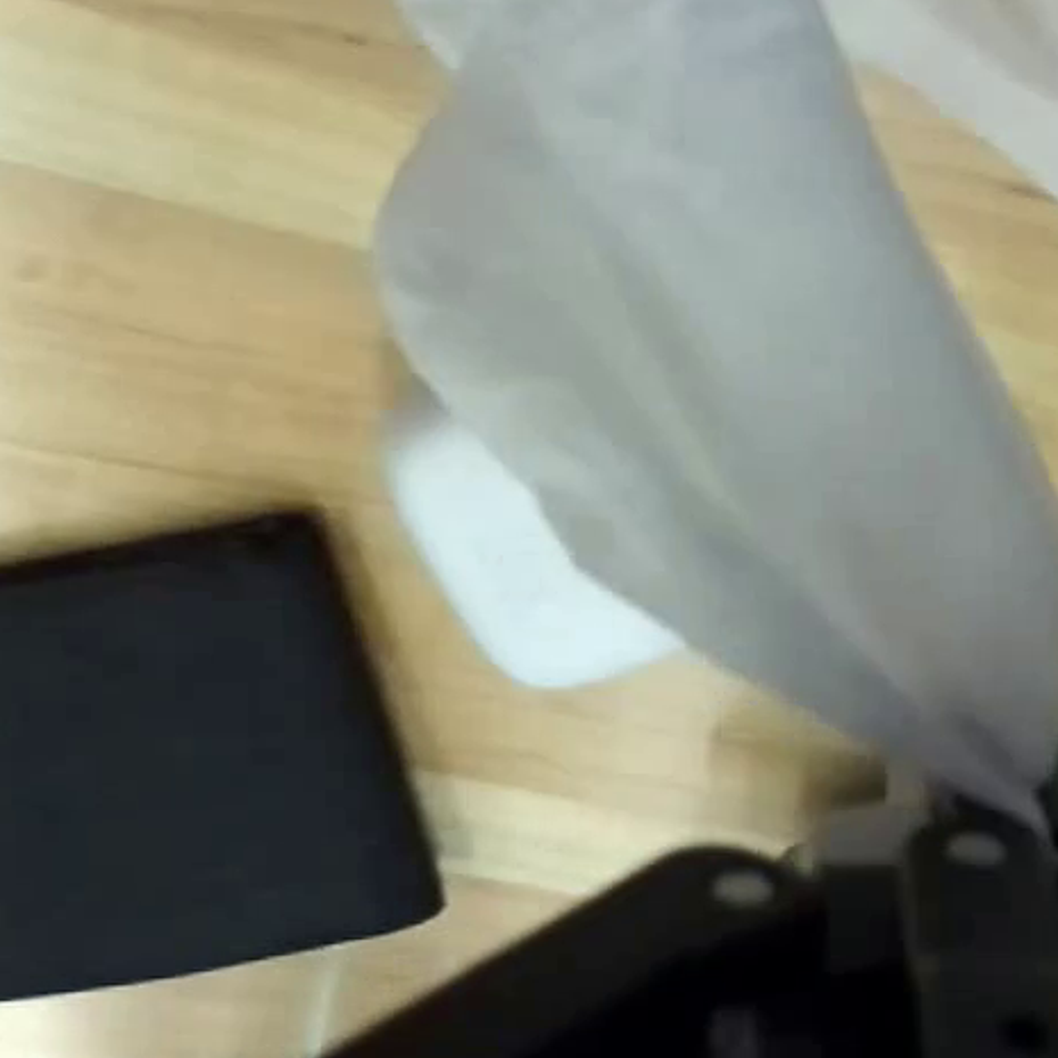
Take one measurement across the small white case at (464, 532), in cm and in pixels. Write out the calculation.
Real size ≈ 5.4 cm
Opposite edges: (385, 454), (612, 677)
Size in the image = √((612 - 385)² + (677 - 454)²) = 318 px
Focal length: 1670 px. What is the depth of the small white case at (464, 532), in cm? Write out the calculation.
Distance = focal length × real size / size in the image = 1670 × 5.4 / 318 = 28.4 cm
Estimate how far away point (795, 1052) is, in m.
0.121
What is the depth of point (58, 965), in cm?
32.8
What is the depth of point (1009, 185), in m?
0.259
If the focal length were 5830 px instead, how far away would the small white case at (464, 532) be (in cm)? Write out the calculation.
Distance = focal length × real size / size in the image = 5830 × 5.4 / 318 = 99.0 cm
